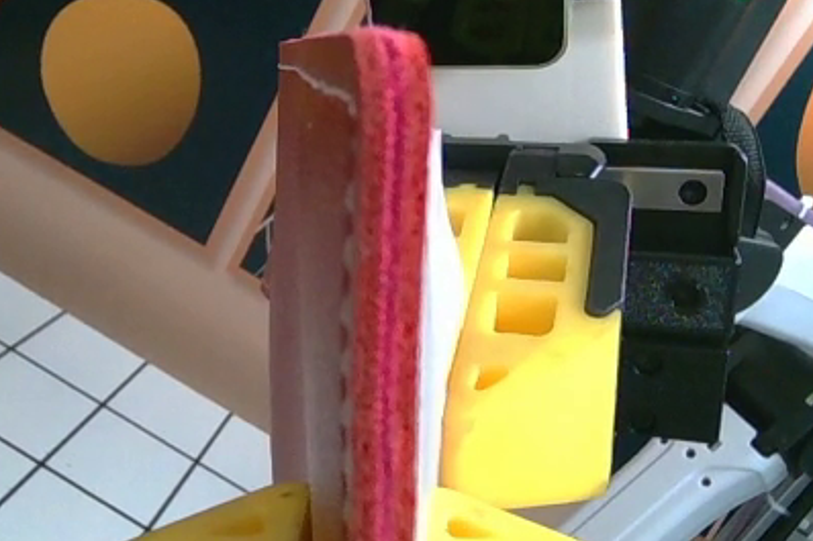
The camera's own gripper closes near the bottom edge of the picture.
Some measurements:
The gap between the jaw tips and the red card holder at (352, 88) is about 56 mm.
